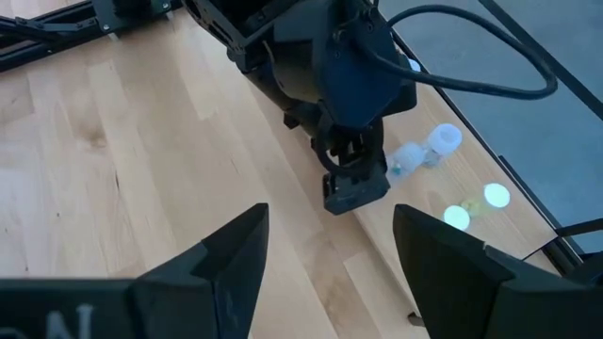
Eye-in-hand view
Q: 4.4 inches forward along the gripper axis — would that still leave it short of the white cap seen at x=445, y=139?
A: yes
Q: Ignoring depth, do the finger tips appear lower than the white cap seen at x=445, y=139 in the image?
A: Yes.
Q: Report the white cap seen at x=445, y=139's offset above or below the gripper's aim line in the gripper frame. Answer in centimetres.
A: Shift 3.6 centimetres down.
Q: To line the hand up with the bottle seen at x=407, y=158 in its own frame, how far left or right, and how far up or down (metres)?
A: It's 0.126 metres to the right and 0.068 metres down in the gripper's frame.
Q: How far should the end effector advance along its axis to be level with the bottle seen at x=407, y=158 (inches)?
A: The bottle seen at x=407, y=158 is 10.5 inches ahead.
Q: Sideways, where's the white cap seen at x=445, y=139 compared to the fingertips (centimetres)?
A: 15.7 centimetres to the right, more or less.
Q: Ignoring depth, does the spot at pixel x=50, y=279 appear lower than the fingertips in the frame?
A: Yes.
